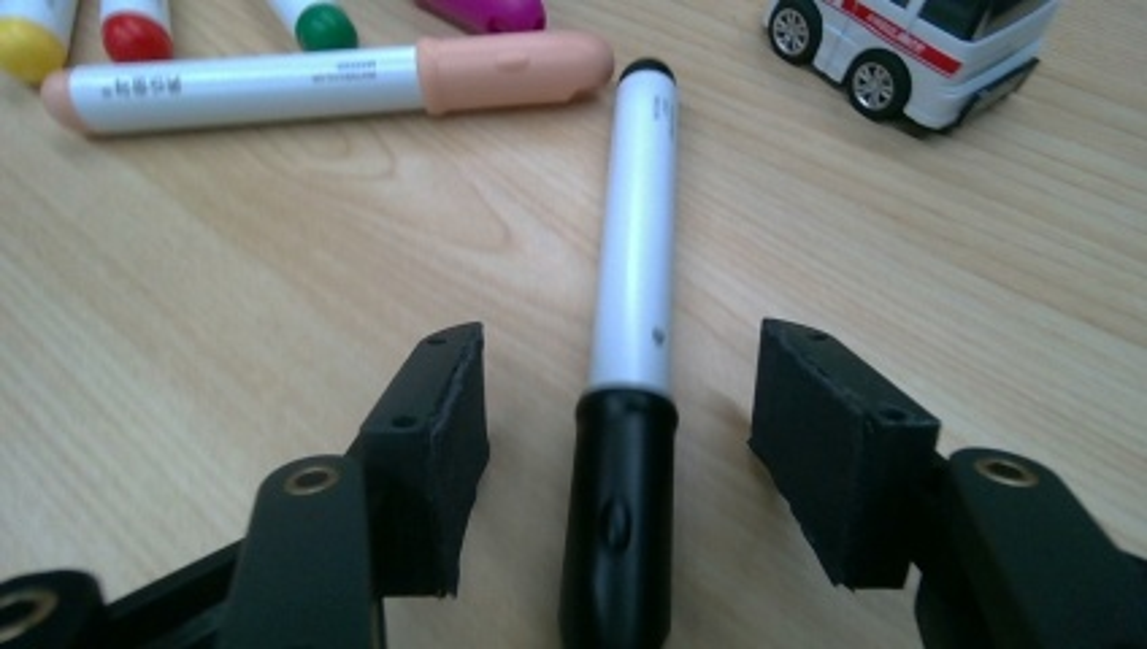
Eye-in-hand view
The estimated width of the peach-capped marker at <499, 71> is 0.6 inches.
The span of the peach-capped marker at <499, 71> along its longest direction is 5.3 inches.
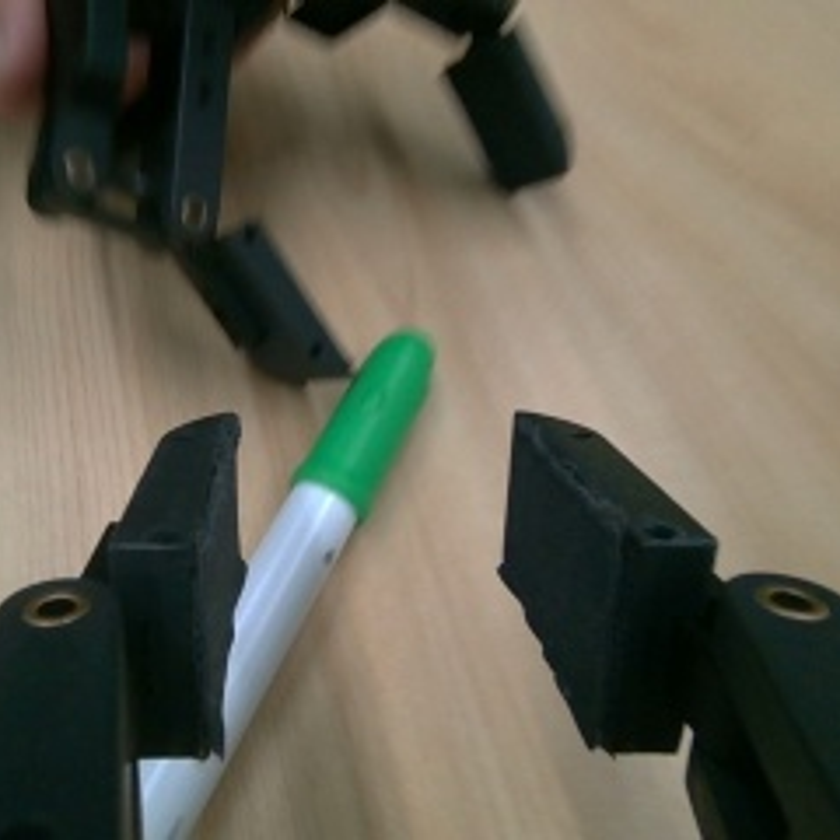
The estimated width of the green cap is 0.6 inches.
